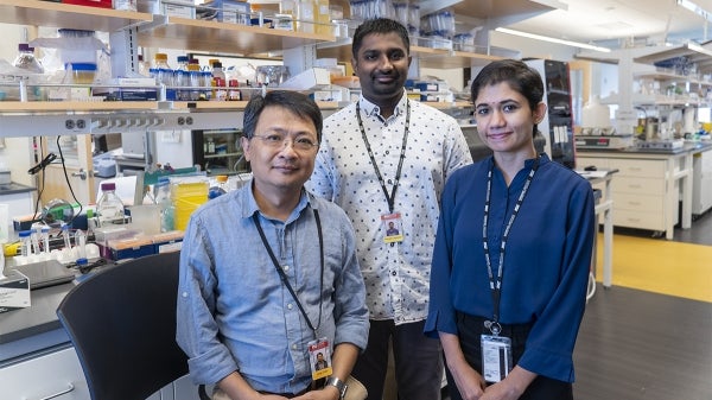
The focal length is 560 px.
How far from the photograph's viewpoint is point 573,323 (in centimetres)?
129

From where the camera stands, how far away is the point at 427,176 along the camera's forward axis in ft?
5.52

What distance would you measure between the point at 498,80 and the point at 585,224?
40 centimetres

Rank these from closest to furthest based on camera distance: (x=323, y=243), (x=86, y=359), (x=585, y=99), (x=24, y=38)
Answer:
(x=86, y=359)
(x=323, y=243)
(x=24, y=38)
(x=585, y=99)

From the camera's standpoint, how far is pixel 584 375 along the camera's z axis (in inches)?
110

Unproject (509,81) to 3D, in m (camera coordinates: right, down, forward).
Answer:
(0.37, -0.28, 1.33)

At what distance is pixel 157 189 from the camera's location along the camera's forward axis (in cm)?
221

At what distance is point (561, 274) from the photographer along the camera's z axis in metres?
1.29

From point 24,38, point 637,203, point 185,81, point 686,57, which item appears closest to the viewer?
point 185,81

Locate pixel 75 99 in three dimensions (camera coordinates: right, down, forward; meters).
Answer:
(-0.87, -0.31, 1.72)

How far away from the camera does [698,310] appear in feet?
12.2

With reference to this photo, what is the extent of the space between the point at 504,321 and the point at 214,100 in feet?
4.34

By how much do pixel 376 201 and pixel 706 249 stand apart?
4.86m

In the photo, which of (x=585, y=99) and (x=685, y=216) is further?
(x=585, y=99)

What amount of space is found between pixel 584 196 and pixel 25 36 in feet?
14.5

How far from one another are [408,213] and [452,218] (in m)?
0.22

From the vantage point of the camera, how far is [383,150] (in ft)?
5.56

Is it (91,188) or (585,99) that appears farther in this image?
(585,99)

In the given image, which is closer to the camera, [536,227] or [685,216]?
[536,227]

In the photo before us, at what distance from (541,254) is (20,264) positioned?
1560 mm

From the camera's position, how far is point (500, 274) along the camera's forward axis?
1.33 metres

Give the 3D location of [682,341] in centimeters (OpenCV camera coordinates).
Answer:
(189, 82, 322)

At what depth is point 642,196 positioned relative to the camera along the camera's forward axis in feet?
18.3
